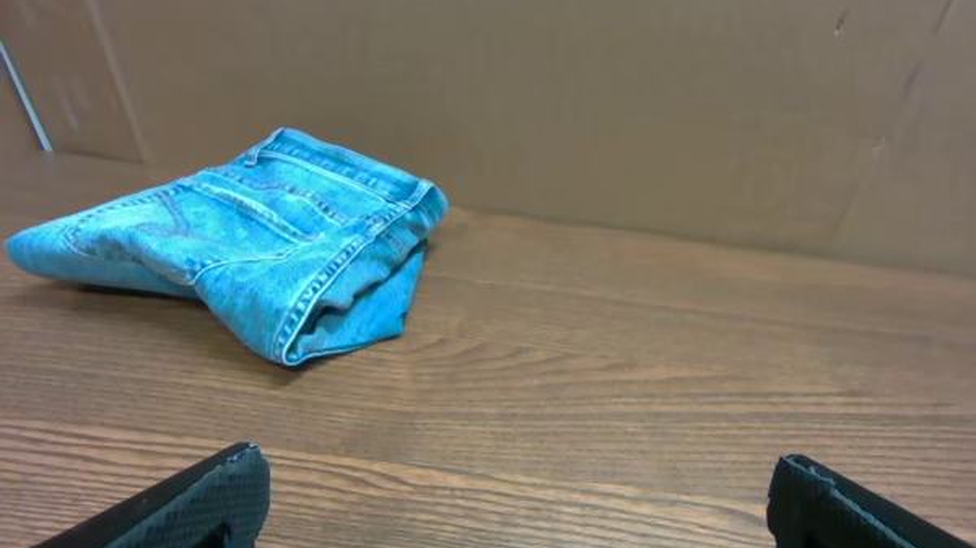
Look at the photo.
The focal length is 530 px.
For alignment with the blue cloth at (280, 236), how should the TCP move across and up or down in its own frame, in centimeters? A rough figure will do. In the tool frame, pointing the fingers straight at the blue cloth at (280, 236) calls for a shift of 18 cm left and 7 cm down.
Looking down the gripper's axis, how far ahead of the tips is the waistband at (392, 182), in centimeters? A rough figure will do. 40 cm in the pointing direction.
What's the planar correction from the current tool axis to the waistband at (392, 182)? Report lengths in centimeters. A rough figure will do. In the end effector's frame, pointing the fingers straight at the waistband at (392, 182) calls for a shift of 12 cm left and 5 cm down.
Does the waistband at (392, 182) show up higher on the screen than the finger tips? Yes.
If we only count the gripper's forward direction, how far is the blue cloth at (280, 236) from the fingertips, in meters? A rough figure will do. 0.30 m from the fingertips.
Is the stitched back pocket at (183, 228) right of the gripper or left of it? The answer is left.
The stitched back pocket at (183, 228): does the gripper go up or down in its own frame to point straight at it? In the gripper frame, the vertical direction toward the stitched back pocket at (183, 228) is down.
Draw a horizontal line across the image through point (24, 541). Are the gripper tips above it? Yes.
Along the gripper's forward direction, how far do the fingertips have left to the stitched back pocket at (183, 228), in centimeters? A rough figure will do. 27 cm from the fingertips.
